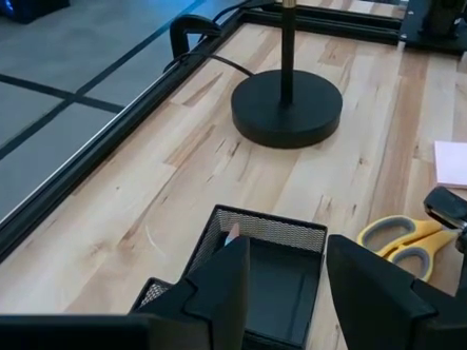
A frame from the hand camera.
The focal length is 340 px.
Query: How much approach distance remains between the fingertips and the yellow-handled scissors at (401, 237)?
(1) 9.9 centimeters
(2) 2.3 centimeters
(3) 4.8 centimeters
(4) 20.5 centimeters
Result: 4
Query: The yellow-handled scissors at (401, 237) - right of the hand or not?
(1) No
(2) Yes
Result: 2
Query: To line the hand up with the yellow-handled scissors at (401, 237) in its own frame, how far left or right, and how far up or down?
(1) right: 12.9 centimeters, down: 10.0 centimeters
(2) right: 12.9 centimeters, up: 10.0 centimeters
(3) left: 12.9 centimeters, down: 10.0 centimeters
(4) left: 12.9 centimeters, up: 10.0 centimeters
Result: 1
